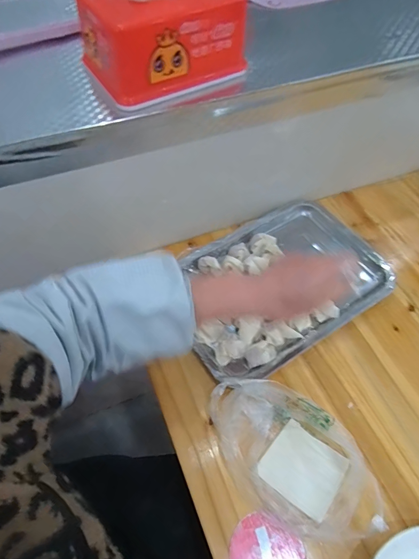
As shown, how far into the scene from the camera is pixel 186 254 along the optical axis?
526mm

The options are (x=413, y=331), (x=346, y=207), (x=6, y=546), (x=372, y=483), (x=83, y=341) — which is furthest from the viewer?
(x=346, y=207)

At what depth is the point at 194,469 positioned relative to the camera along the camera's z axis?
0.381 meters

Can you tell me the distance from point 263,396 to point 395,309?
238 millimetres

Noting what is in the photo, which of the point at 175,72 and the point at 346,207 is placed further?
the point at 346,207

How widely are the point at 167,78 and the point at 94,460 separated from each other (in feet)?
1.593

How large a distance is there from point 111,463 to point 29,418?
299 millimetres

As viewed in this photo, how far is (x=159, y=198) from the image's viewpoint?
51.2 cm

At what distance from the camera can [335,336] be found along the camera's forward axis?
46.6 cm

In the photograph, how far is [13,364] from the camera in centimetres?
23.4

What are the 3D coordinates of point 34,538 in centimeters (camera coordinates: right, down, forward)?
(-9.5, 14.1, 18.2)

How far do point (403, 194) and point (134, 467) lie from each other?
0.625 meters

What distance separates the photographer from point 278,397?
41.2 cm

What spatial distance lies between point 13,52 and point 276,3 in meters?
0.357

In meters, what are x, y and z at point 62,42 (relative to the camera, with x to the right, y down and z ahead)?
(-0.179, -0.286, 0.445)

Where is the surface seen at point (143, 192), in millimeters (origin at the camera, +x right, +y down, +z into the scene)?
(-91, -118, 490)

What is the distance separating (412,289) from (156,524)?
1.565ft

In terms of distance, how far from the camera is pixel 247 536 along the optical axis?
1.136 feet

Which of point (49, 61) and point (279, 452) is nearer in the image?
point (279, 452)

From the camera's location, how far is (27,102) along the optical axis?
16.94 inches

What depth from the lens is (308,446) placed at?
0.395 m

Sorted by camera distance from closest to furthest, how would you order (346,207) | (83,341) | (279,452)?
(83,341) → (279,452) → (346,207)

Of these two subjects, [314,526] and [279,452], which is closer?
[314,526]
